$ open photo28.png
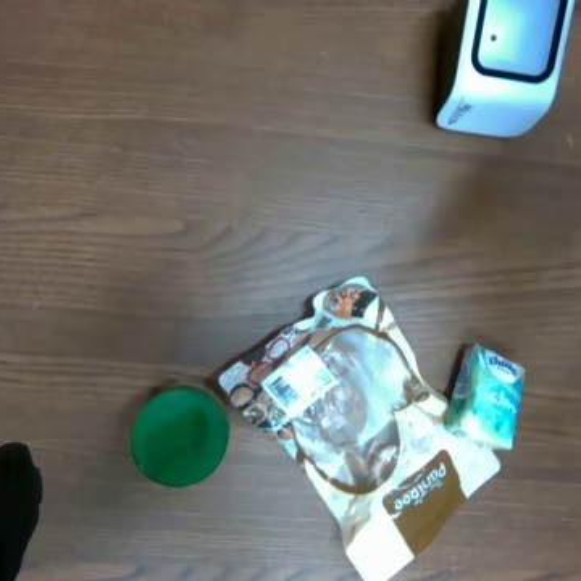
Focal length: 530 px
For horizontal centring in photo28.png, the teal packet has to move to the left.
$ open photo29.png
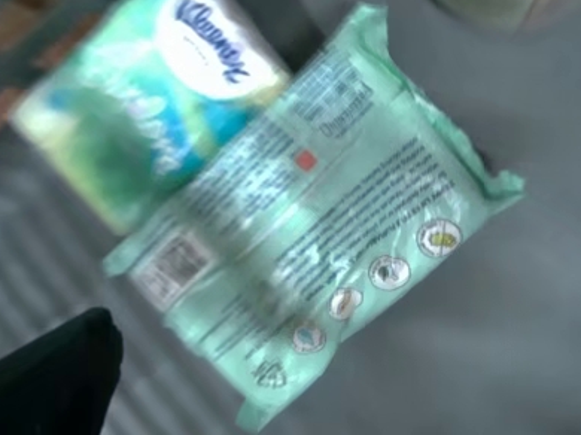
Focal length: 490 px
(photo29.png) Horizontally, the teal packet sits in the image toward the left.
